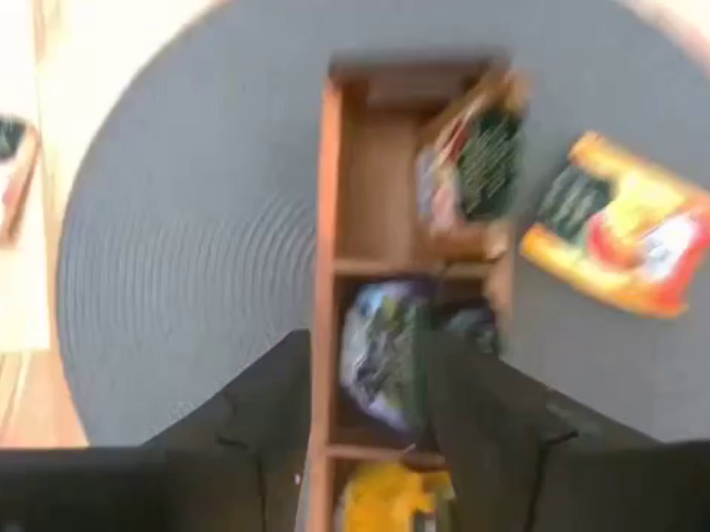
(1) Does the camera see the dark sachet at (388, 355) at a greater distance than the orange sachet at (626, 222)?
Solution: No
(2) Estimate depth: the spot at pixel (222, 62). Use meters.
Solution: 0.262 m
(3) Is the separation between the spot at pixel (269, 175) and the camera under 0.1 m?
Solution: No
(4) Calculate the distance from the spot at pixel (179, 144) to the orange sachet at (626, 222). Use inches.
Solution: 9.1 in
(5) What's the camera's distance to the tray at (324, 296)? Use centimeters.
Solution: 20.2 cm
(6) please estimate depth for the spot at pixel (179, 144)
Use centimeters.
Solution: 26.3 cm
